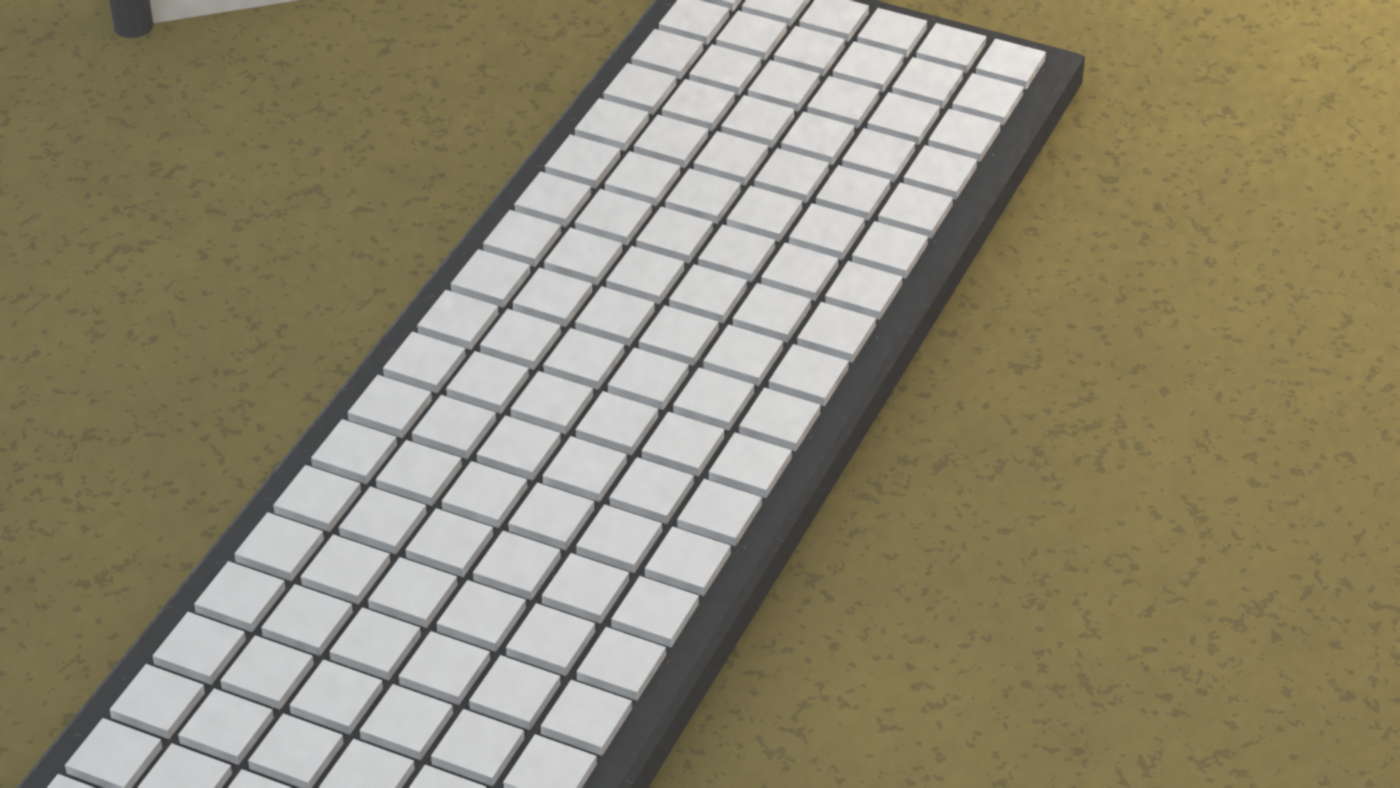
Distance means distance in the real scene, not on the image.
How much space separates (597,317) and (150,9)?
21.2cm

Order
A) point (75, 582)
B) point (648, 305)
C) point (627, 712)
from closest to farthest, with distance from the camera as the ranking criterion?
point (627, 712) < point (75, 582) < point (648, 305)

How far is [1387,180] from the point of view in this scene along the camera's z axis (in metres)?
0.92

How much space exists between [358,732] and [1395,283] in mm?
330

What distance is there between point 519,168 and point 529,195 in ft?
0.06

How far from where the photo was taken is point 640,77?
0.92 metres

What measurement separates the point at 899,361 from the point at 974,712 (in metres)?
0.12

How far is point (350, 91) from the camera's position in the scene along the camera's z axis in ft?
3.11

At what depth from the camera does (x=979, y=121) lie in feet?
2.98

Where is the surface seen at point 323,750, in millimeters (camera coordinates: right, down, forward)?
(-88, 83, 731)

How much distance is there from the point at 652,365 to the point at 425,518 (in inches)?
3.10

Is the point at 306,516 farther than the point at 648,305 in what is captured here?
No

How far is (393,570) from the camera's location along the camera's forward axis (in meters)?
0.77

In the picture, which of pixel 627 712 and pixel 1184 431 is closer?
pixel 627 712

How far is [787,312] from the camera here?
2.774 feet

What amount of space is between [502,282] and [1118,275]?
0.17 metres

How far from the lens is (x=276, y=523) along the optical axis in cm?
78.6

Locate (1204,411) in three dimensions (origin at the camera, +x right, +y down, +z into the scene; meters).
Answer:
(0.136, 0.005, 0.841)

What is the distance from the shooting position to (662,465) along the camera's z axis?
0.81m

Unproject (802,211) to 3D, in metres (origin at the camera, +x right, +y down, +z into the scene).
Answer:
(0.029, -0.051, 0.882)

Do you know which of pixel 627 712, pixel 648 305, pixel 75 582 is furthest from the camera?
pixel 648 305

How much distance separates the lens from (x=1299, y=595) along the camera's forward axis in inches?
31.13
